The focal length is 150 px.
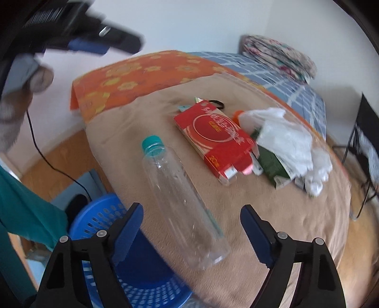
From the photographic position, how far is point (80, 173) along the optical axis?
1.712 ft

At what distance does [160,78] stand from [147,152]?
35.2 cm

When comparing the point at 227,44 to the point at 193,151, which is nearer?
the point at 193,151

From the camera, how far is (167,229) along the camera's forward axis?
0.179 m

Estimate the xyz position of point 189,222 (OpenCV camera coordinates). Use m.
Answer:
(-0.001, 0.078, 0.187)

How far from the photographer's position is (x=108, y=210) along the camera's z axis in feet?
0.883

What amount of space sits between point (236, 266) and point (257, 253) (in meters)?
0.121

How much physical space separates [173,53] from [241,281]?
0.959 meters

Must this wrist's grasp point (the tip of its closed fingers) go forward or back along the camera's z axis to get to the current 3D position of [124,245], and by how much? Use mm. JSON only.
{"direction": "back", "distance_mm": 59}

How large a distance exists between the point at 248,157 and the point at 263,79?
754 millimetres

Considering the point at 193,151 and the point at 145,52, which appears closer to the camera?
the point at 193,151

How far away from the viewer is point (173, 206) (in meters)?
0.196

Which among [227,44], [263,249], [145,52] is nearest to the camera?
[263,249]

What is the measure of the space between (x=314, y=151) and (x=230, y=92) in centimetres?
28.2

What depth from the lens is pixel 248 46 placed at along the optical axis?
955mm

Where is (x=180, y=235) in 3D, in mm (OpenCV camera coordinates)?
(-14, 94, 176)

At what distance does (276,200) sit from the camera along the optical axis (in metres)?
0.214

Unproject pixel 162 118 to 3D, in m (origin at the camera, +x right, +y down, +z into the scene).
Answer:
(-0.058, -0.093, 0.283)

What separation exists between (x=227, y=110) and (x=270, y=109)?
0.342 feet

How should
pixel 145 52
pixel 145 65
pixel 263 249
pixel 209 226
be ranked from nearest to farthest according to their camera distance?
pixel 263 249 < pixel 209 226 < pixel 145 65 < pixel 145 52

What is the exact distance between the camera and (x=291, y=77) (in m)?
0.891

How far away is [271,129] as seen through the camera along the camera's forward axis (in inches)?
8.53

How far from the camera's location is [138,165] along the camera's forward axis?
0.224 m

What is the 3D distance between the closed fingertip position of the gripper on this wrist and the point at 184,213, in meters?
0.071

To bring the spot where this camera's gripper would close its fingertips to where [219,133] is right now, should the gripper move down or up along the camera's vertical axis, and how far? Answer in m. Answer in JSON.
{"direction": "up", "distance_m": 0.085}

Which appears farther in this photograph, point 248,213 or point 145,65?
point 145,65

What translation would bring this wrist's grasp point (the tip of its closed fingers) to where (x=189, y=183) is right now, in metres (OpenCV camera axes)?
(-0.002, -0.008, 0.084)
